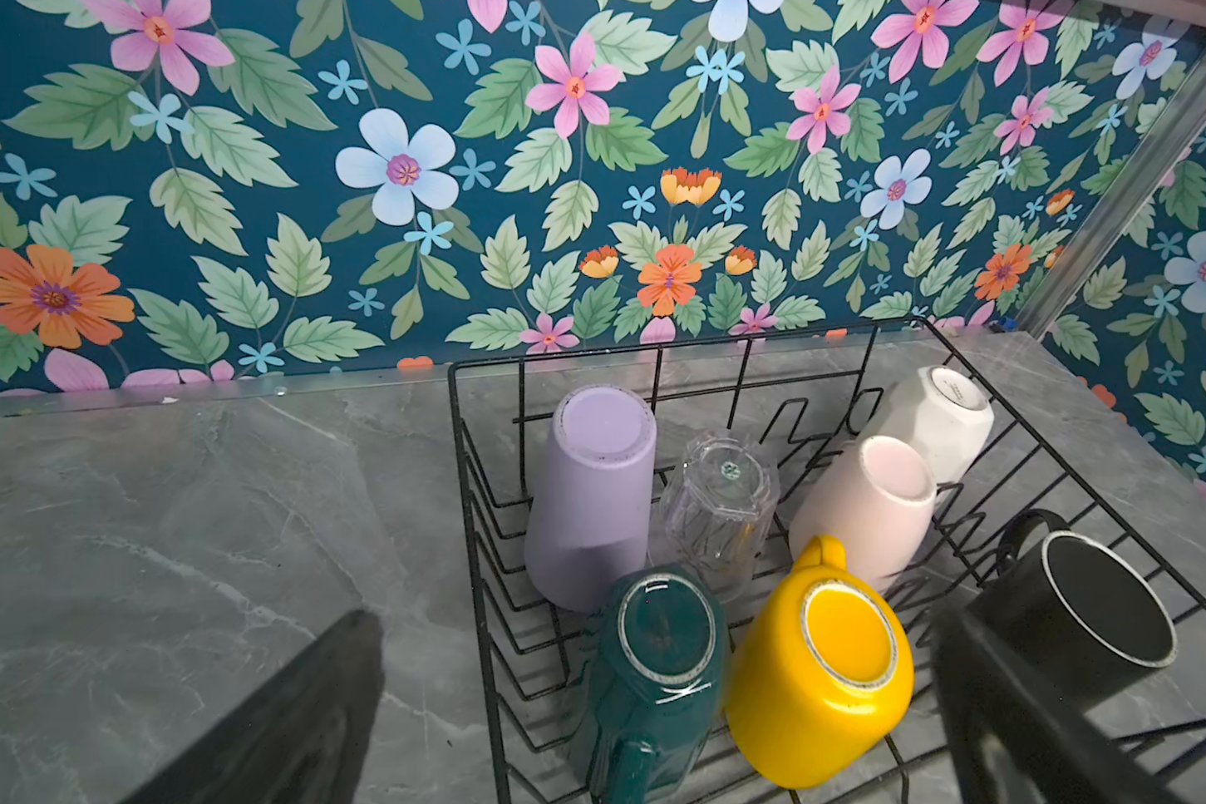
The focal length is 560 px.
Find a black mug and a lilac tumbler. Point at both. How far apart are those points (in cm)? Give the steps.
Black mug: pixel (1070, 607), depth ≈ 33.1 cm
Lilac tumbler: pixel (594, 496), depth ≈ 31.3 cm
Offset in the image plane ≈ 29.0 cm
Depth offset = 33.1 − 31.3 = 1.8 cm
Distance = √(offset in the image plane² + depth offset²) = √(29.0² + 1.8²) = 29.1 cm
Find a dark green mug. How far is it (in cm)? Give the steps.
Location: (650, 687)
Opposite edges: (581, 679), (719, 706)
Size in pixels = √((719 − 581)² + (706 − 679)²) = 141 px
Physical size ≈ 6.6 cm
Depth = focal length × physical size / size in pixels = 560 × 6.6 / 141 = 26.2 cm
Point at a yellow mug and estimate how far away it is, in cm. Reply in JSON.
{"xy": [821, 666], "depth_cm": 27.5}
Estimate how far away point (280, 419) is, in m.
0.460
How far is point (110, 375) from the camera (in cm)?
46.4
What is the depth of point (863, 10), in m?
0.480
